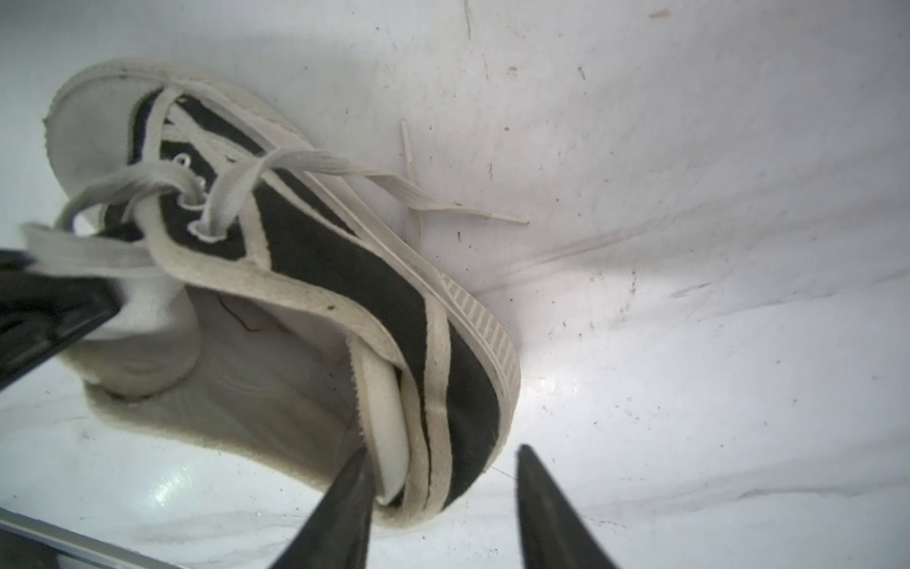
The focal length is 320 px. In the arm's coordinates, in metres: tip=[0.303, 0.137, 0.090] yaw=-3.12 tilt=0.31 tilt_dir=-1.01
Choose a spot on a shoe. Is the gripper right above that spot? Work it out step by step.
Shoe: pixel (260, 273)
Going straight down, the gripper lands at: (467, 356)
Gap right in the picture ~ -0.045 m
Gap up in the picture ~ 0.055 m
Picture right, in the arm's axes = (cos(yaw), sin(yaw)) = (cos(-3.12), sin(-3.12)) = (-1.000, -0.022)
Picture up, in the arm's axes = (-sin(yaw), cos(yaw)) = (0.022, -1.000)
Move = gap right * picture right + gap up * picture up = -0.045 * (-1.000, -0.022) + 0.055 * (0.022, -1.000) = (0.046, -0.054) m
Target = tip + move = (0.303, 0.137) + (0.046, -0.054) = (0.349, 0.083) m
Distance to move = sqrt(0.046**2 + (-0.054)**2) = 0.071 m
Lined up (within 0.02 m)? 0.071 >= 0.02, so no
